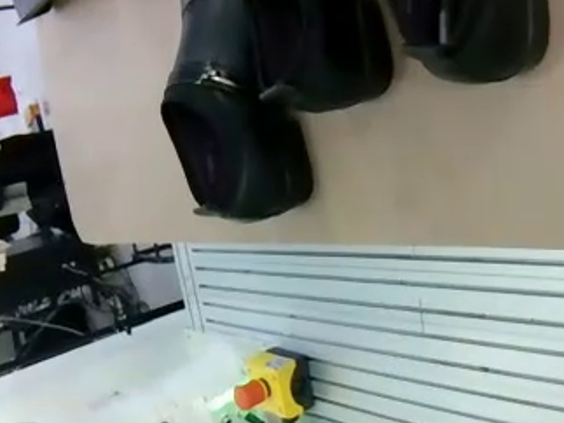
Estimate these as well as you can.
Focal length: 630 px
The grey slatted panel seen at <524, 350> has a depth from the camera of 58.6 cm.
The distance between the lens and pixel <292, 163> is 55.1 cm.
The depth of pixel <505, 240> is 42.8 cm.
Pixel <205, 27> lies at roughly 54.9 cm from the camera.
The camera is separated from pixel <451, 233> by 46.4 cm.
